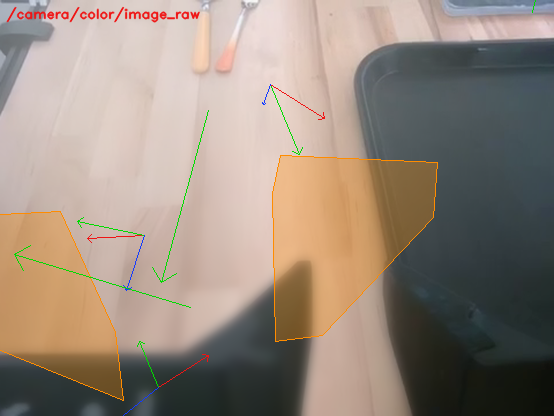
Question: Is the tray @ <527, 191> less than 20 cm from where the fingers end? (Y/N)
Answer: N

